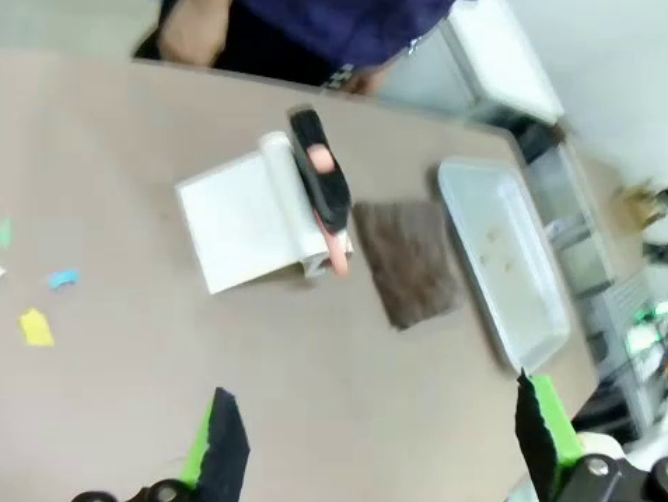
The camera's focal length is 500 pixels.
Input: What is the distance between the camera and the surface at column 538, row 227?
Output: Roughly 1024 mm.
Input: ok so the surface at column 632, row 51 and the surface at column 495, row 442, which one is further away from the camera in this shot
Output: The surface at column 632, row 51.
Input: Is the surface at column 146, row 10 less than 4000 mm away from where the picture was taken? Answer yes or no.
Output: Yes.
Input: Which would the camera see as farther away: the surface at column 277, row 302 or the surface at column 143, row 348?
Output: The surface at column 277, row 302.
Input: How far back from the lens is the surface at column 574, row 121?
Output: Roughly 3793 mm.
